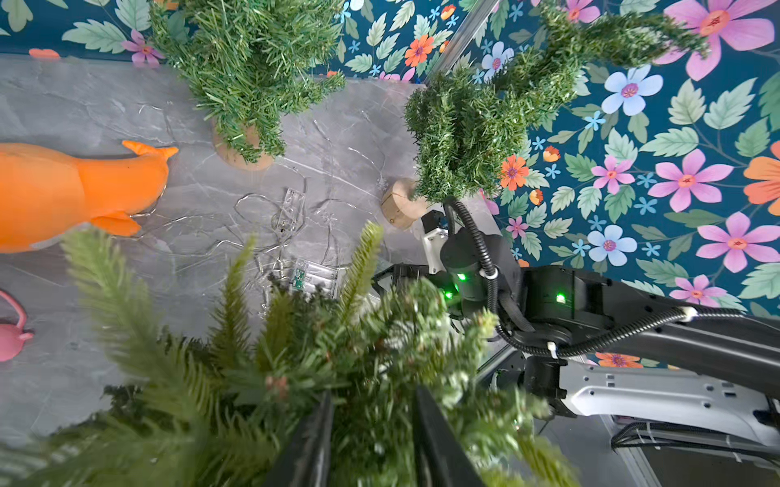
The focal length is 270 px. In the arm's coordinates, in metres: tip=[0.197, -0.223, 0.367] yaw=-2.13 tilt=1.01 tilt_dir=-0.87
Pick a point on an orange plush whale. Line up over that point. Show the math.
Orange plush whale: pixel (61, 191)
Going straight down, the gripper lands at: (267, 395)
Gap right in the image ≈ -0.256 m
Gap up in the image ≈ 0.188 m
Image right, in the arm's axes = (cos(yaw), sin(yaw)) = (cos(-2.13), sin(-2.13)) = (-0.531, -0.848)
Image up, in the arm's axes = (-sin(yaw), cos(yaw)) = (0.848, -0.531)
Move = gap right × image right + gap up × image up = -0.256 × (-0.531, -0.848) + 0.188 × (0.848, -0.531) = (0.295, 0.117) m
New position = tip + move = (0.197, -0.223) + (0.295, 0.117) = (0.492, -0.106) m
Distance to move = √(0.295² + 0.117²) = 0.317 m
Lined up before the move (within 0.02 m)? 0.317 ≥ 0.02, so no
